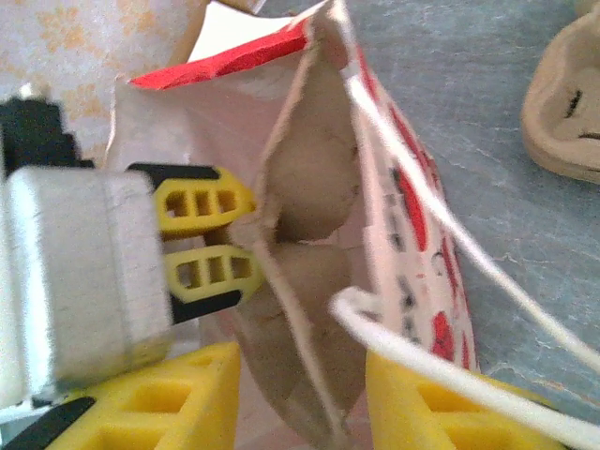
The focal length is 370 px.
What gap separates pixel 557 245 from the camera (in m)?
0.307

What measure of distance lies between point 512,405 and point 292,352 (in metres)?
0.134

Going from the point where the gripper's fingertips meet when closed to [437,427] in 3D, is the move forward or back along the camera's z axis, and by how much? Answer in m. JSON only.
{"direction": "back", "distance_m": 0.037}

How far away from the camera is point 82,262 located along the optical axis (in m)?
0.066

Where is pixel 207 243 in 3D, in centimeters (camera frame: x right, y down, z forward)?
(-4.2, 0.9, 16.0)

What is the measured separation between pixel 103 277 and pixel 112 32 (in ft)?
1.745

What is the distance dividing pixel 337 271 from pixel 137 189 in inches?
3.92

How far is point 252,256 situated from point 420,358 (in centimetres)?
9.8

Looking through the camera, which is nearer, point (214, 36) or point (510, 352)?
point (510, 352)

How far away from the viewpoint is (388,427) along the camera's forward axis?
7.1cm

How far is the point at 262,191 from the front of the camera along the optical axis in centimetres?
14.5

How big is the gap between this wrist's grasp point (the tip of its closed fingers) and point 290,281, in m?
0.042

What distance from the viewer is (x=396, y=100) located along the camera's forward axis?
39.6 cm

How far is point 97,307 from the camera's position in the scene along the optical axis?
0.067m

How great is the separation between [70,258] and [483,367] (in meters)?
0.342

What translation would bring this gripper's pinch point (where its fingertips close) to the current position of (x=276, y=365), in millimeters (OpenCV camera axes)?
(-14, 36, 87)

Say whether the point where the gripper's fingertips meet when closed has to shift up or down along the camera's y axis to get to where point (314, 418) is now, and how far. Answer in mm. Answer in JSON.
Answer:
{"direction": "down", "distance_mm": 53}

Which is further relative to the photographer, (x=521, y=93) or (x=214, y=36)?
(x=214, y=36)

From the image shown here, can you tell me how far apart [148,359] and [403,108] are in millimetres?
376

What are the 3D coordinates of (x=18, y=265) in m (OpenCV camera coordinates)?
(-0.049, 0.007, 0.062)

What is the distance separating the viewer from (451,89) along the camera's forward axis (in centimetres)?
37.1

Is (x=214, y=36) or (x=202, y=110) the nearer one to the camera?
(x=202, y=110)

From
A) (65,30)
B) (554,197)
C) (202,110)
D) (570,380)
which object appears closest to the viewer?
(202,110)

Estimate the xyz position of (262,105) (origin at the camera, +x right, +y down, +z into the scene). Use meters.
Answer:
(-0.026, -0.075, 0.236)

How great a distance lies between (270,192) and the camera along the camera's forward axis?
0.487 feet

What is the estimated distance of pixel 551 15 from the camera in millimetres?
339

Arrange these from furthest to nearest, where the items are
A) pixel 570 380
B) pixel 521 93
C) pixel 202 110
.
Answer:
1. pixel 521 93
2. pixel 570 380
3. pixel 202 110
